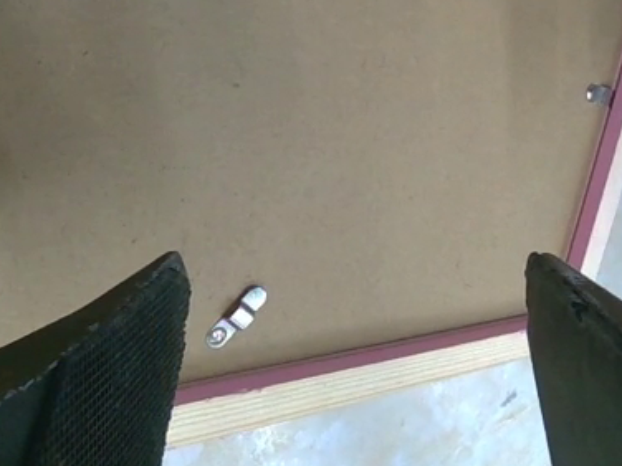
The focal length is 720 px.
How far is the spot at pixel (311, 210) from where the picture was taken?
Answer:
240 millimeters
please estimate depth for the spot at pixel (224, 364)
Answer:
245 millimeters
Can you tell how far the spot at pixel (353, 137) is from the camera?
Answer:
238 millimeters
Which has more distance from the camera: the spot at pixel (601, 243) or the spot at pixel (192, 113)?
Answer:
the spot at pixel (601, 243)
